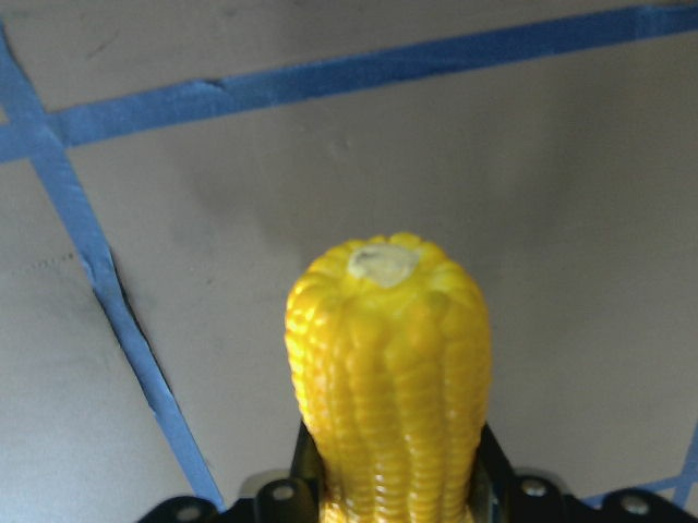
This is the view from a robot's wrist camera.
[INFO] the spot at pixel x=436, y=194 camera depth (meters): 0.165
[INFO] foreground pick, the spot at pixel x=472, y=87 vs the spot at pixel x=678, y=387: spot at pixel x=472, y=87
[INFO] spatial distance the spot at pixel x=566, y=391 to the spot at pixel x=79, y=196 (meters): 0.206
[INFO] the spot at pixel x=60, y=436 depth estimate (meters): 0.196
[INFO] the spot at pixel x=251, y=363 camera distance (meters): 0.191
